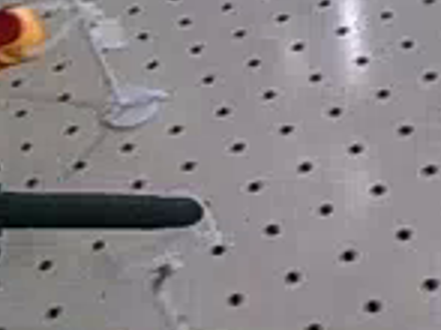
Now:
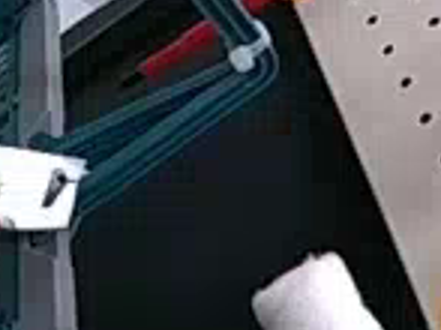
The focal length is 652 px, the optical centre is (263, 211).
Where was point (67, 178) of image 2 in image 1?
out of view
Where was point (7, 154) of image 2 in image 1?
out of view
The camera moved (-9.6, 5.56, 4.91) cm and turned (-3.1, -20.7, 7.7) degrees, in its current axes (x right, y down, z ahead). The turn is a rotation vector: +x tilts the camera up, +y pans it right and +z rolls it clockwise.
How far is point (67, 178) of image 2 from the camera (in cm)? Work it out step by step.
Match in image 1: out of view, so can't triangulate
Depth ≈ 27.1 cm
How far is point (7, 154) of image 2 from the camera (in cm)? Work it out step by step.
Match in image 1: out of view, so can't triangulate
Depth ≈ 26.8 cm
